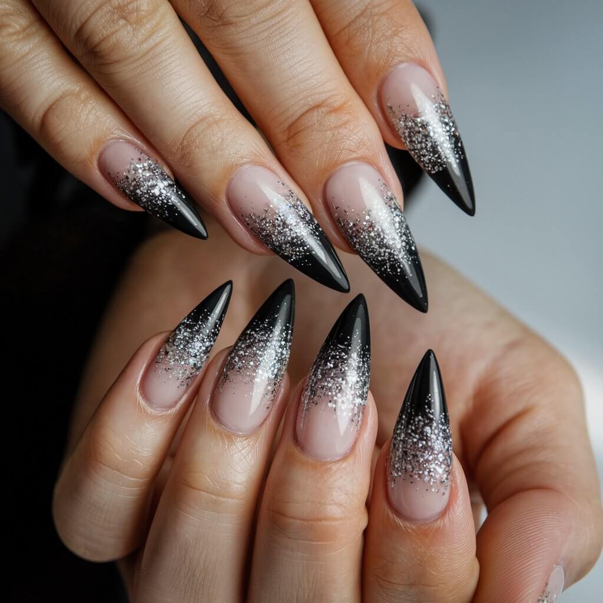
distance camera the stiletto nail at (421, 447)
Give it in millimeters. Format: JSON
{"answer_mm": 134}

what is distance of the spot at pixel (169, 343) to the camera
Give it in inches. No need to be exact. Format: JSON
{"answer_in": 6}

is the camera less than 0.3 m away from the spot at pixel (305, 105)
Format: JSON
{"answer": true}

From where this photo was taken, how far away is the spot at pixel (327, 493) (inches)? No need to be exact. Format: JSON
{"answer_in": 5}

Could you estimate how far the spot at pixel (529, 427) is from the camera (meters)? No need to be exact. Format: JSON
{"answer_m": 0.15}

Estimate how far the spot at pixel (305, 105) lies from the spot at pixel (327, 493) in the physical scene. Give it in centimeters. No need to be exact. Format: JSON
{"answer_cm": 6}

